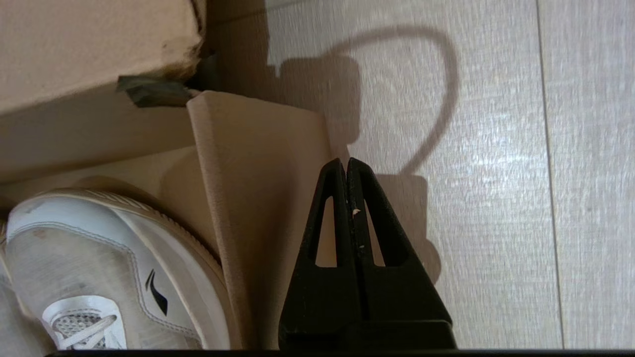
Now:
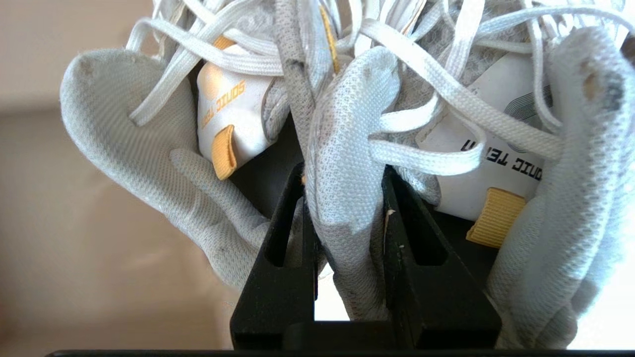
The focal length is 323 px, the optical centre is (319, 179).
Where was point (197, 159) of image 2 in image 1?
out of view
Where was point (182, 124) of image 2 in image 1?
out of view
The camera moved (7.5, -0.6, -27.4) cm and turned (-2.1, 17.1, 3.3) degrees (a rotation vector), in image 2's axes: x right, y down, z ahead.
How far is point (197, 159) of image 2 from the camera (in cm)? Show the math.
Match in image 1: out of view, so can't triangulate
Depth ≈ 15.0 cm
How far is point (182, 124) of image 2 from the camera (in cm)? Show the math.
Match in image 1: out of view, so can't triangulate
Depth ≈ 15.0 cm
